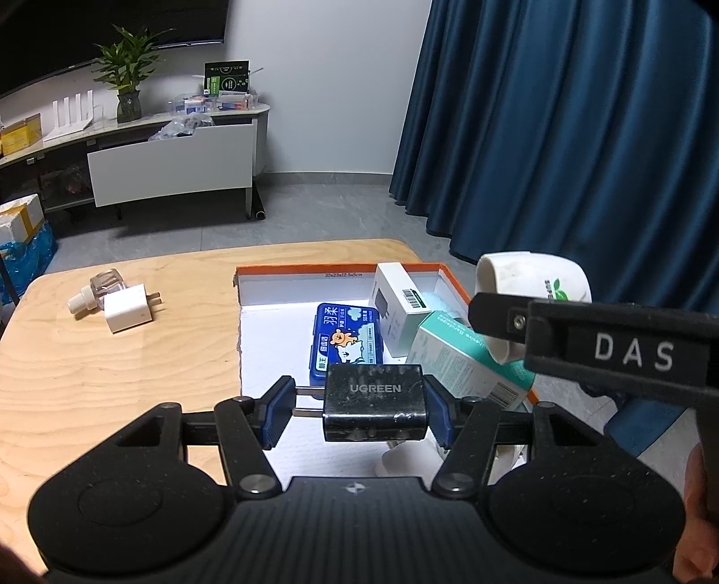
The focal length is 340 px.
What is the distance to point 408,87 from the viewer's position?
135.6 cm

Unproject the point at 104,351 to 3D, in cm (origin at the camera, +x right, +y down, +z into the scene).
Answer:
(-24.3, 4.3, 25.5)

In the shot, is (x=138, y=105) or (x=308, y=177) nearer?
(x=138, y=105)

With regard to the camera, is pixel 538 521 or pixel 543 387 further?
pixel 543 387

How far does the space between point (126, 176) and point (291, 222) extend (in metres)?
0.67

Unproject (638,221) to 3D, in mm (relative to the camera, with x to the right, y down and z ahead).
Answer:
(713, -216, 598)

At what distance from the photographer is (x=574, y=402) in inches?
29.55

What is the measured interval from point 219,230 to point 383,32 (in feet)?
3.74

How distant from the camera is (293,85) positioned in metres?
1.22

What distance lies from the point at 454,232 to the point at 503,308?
1.19m

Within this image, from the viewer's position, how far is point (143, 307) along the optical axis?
0.28 m

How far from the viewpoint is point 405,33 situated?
1.14 m

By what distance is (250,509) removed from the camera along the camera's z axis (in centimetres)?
5.1

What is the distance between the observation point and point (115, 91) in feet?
2.94

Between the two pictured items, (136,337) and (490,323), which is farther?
(136,337)

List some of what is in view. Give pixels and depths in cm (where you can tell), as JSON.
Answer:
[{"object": "wooden table", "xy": [90, 382], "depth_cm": 22.6}, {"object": "white plug adapter", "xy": [130, 312], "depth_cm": 27.4}, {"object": "small clear bottle", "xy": [97, 290]}, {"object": "black UGREEN charger", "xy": [374, 402], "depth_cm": 13.0}, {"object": "orange-rimmed box", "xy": [306, 272], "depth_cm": 32.6}, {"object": "blue tissue pack", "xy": [346, 342], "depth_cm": 27.1}]

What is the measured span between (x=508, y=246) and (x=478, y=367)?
94.0 centimetres

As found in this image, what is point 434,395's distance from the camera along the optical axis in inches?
4.81
